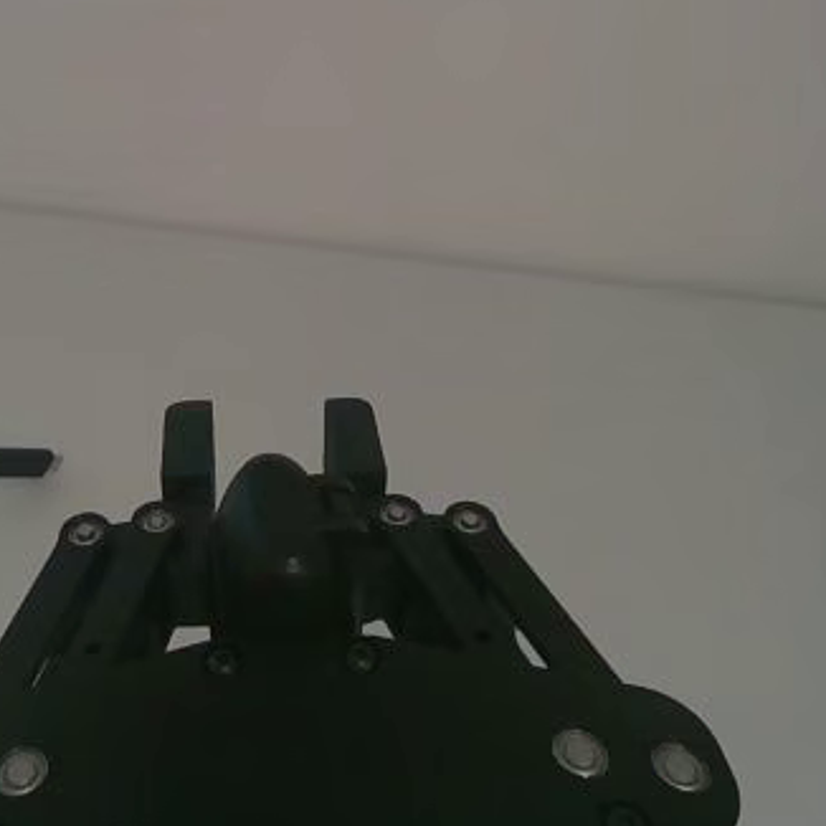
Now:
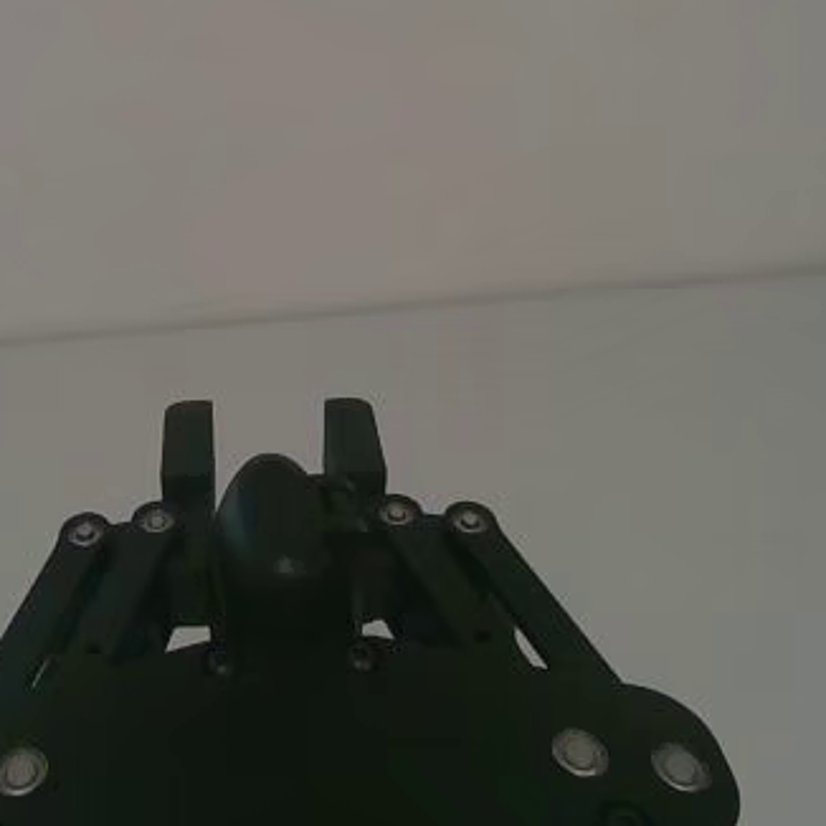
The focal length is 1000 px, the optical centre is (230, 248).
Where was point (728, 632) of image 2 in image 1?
[561, 586]
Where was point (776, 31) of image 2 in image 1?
[715, 47]
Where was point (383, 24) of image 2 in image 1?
out of view
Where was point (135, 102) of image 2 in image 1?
out of view
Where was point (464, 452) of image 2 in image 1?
[331, 379]
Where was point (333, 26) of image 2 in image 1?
out of view
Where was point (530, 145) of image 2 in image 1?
[457, 102]
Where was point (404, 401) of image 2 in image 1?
[278, 321]
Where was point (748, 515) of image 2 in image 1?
[594, 487]
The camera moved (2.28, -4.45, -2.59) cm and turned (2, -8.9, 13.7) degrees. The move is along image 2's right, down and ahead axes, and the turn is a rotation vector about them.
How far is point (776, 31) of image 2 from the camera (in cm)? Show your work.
Match in image 1: (715, 47)
Lens distortion: small
Corrected for the turn = (715, 47) rotated by (-2, 8.9, -13.7) degrees = (852, -71)
Shift in y = -71 - 31 = -102 px
Pixels from centre = -71 - 248 = -319 px
Depth = (focal length * move down - pixels from centre * move ahead) / shift = (1000 * (-4.45) - (-319) * (-2.59)) / (-102) = (-4450 - 826.21) / (-102) = -5276.21 / (-102) = 51.7 cm
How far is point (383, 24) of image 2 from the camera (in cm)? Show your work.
Match in image 1: out of view, so can't triangulate
Estimated depth ≈ 57.4 cm
